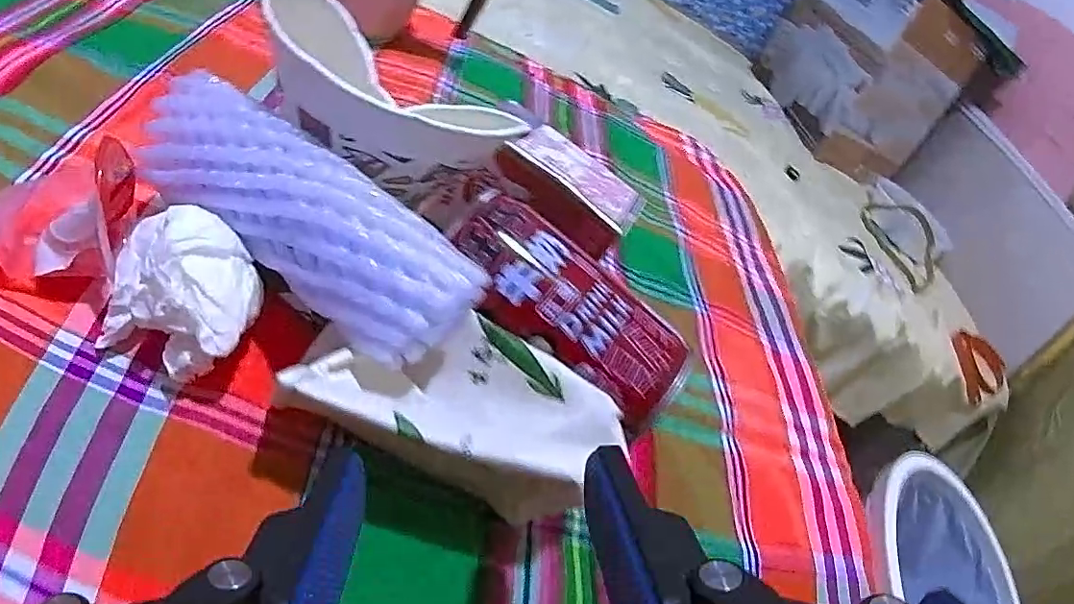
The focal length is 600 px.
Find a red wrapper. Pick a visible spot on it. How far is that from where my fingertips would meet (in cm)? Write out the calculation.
Where the fingertips would meet: at (471, 466), depth ≈ 13.1 cm
Red wrapper: at (547, 291), depth ≈ 17.2 cm
Forward = object depth − fingertip depth = 17.2 − 13.1 = 4.1 cm
Right of the fingertips ≈ 2.2 cm
Down from the fingertips ≈ -4.1 cm
Straight-line distance = √(forward² + right² + down²) = √(4.1² + 2.2² + (-4.1)²) = 6.2 cm
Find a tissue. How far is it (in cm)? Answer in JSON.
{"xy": [183, 277], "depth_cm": 13.3}
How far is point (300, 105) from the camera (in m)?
0.156
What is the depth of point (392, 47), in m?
0.335
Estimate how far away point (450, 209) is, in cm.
17.8
